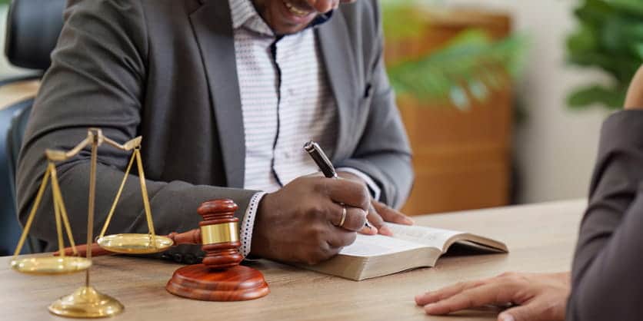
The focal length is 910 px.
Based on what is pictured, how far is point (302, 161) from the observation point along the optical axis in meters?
1.94

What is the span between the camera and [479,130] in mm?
4863

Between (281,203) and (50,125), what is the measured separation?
46 cm

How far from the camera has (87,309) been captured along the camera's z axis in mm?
1075

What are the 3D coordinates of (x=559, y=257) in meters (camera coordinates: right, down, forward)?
(0.40, 0.16, 1.52)

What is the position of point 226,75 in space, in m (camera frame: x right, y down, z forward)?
(-0.18, -0.16, 1.74)

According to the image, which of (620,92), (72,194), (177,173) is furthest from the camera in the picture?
(620,92)

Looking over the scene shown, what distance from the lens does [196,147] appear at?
174 cm

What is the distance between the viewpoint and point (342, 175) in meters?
1.82

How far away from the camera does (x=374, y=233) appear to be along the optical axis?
152cm

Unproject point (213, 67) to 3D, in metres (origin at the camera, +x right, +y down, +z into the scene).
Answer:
(-0.20, -0.18, 1.73)

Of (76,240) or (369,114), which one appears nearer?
(76,240)

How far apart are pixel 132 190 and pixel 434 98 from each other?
9.46ft

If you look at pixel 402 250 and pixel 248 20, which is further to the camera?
pixel 248 20

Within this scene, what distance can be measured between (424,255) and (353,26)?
0.76 meters

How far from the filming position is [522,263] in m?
1.48

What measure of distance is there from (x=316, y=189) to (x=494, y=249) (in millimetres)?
386

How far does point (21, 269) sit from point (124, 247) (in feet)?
0.53

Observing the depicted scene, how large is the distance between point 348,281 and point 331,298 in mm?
101

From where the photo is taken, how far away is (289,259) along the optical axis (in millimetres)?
1373

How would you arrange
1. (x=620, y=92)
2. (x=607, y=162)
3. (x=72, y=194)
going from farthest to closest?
(x=620, y=92), (x=72, y=194), (x=607, y=162)

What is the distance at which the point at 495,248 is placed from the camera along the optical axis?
1540mm

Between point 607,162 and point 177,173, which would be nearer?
point 607,162
